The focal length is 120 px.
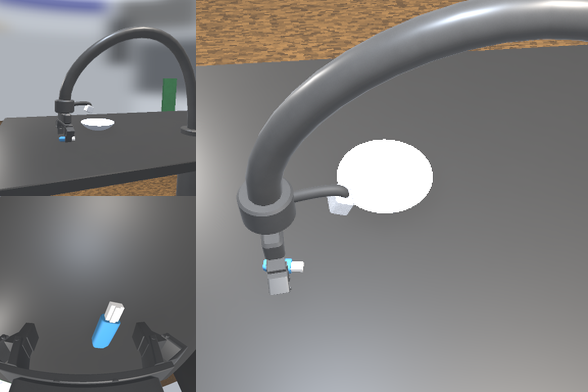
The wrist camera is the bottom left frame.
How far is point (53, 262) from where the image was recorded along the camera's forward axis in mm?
82

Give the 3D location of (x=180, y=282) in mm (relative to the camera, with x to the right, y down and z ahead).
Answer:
(85, -12, 105)

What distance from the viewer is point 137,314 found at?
11.5 cm

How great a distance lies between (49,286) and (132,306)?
2.94 inches

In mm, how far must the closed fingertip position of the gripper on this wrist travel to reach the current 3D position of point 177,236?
122

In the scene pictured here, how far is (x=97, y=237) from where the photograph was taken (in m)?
0.078

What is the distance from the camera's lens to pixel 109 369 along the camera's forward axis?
6.45 inches

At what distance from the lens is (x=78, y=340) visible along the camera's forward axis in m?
0.122

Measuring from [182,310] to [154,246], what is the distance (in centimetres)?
9.1

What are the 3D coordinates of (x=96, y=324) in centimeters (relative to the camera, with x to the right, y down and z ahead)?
(-0.1, 2.9, 11.4)

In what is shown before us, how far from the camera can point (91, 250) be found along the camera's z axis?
8.2cm

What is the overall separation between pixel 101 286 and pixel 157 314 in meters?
0.072

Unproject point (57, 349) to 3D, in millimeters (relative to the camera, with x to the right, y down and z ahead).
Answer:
(-47, 66, 127)

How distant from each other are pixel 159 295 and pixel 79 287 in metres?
0.077

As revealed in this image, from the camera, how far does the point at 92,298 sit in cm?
10.0

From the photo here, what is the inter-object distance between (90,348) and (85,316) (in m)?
0.049

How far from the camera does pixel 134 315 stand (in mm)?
115

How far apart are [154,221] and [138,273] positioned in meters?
0.045

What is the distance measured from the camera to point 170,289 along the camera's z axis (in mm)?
107

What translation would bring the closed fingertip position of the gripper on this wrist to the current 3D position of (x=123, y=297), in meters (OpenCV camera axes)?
(0.034, -0.033, -0.005)
